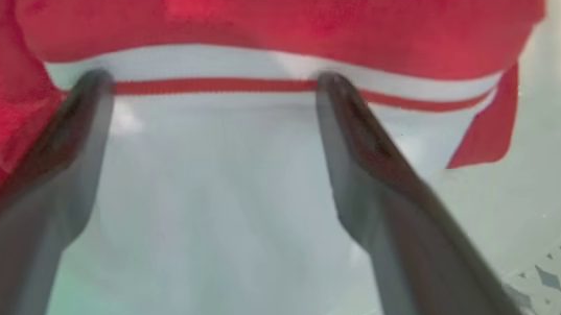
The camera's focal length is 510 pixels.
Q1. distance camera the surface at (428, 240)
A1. 7.9 cm.

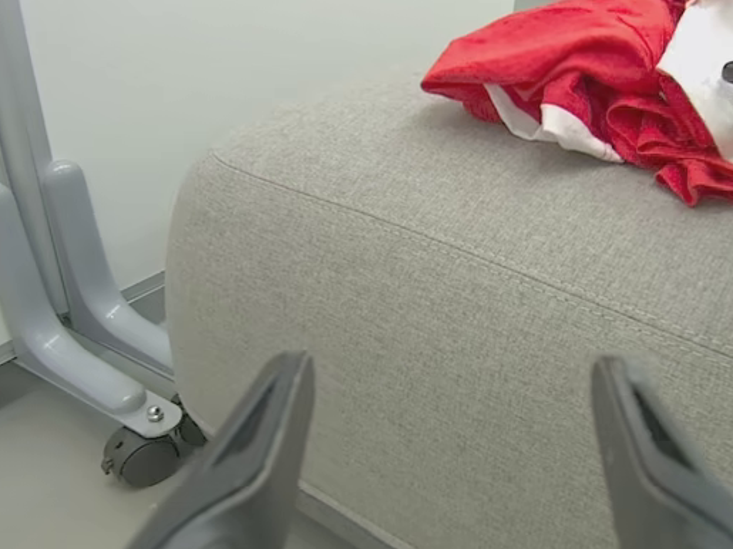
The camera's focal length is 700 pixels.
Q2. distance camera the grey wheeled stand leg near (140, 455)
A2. 63.7 cm.

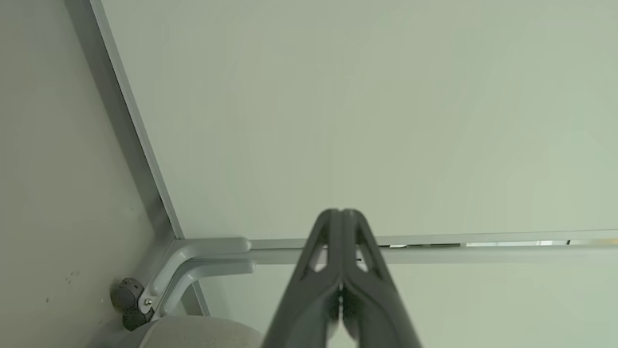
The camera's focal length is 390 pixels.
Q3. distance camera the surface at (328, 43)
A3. 68.9 cm.

